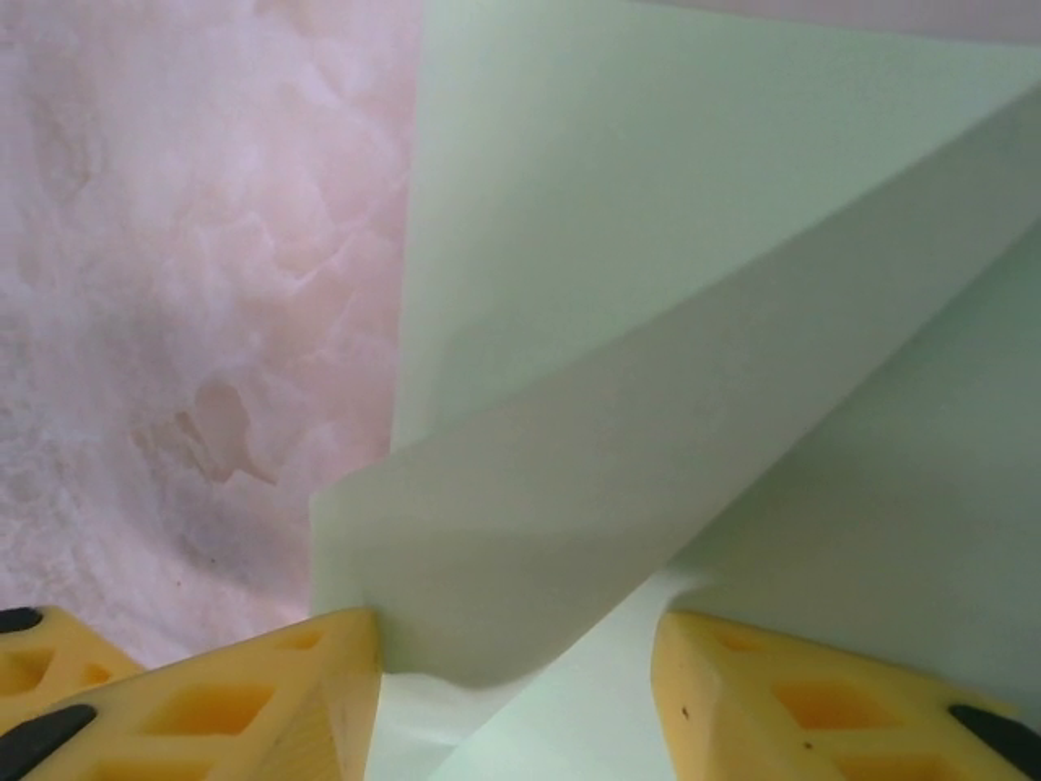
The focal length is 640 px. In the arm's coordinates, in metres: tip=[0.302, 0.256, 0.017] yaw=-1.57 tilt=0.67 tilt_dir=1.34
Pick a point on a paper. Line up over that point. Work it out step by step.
Paper: at (887, 544)
Where the gripper would land: (543, 623)
Offset right in the image ≈ 0.042 m
Offset up in the image ≈ 0.026 m
Image right, in the arm's axes = (cos(yaw), sin(yaw)) = (cos(-1.57), sin(-1.57)) = (0.001, -1.000)
Image up, in the arm's axes = (-sin(yaw), cos(yaw)) = (1.000, 0.001)
Move = offset right × image right + offset up × image up = 0.042 × (0.001, -1.000) + 0.026 × (1.000, 0.001) = (0.026, -0.042) m
Goal = tip + move = (0.302, 0.256) + (0.026, -0.042) = (0.328, 0.214) m
Length of the move = √(0.026² + (-0.042)²) = 0.049 m
Lined up before moving (within 0.02 m)? 0.049 ≥ 0.02, so no
